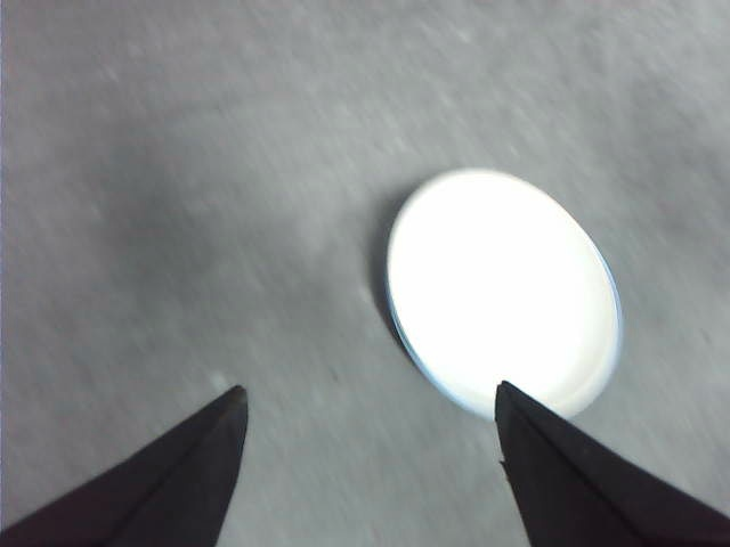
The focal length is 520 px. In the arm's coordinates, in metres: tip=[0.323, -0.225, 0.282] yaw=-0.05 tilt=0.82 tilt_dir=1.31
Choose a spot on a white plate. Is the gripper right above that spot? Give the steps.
White plate: pixel (502, 286)
Where the gripper would land: (294, 477)
Offset right in the picture ≈ 0.163 m
Offset up in the picture ≈ 0.151 m
Picture right, in the arm's axes = (cos(yaw), sin(yaw)) = (cos(-0.05), sin(-0.05)) = (0.999, -0.050)
Picture up, in the arm's axes = (-sin(yaw), cos(yaw)) = (0.050, 0.999)
Move = offset right · picture right + offset up · picture up = 0.163 · (0.999, -0.050) + 0.151 · (0.050, 0.999) = (0.170, 0.143) m
New position = tip + move = (0.323, -0.225) + (0.170, 0.143) = (0.493, -0.082) m
Distance to move = √(0.170² + 0.143²) = 0.222 m
Lined up (within 0.02 m)? 0.222 ≥ 0.02, so no
